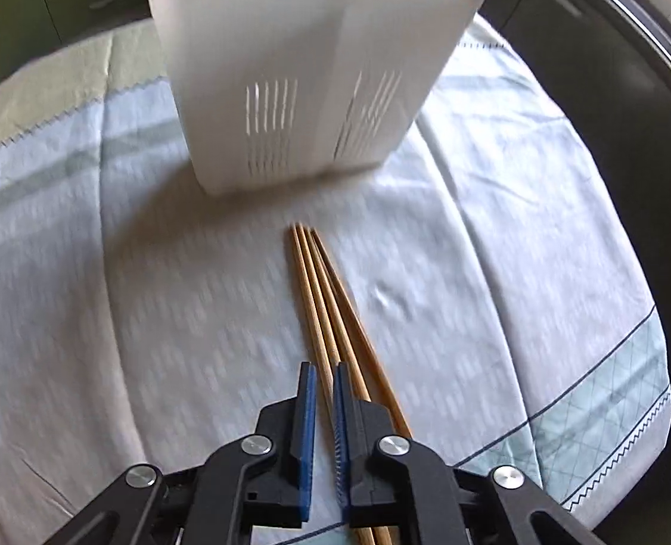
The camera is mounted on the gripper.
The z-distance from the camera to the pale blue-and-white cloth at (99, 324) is 7.3 inches.
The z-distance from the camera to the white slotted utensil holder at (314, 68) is 5.5 inches.
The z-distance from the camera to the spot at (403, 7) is 4.5 inches.
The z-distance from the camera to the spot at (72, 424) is 6.4 inches.
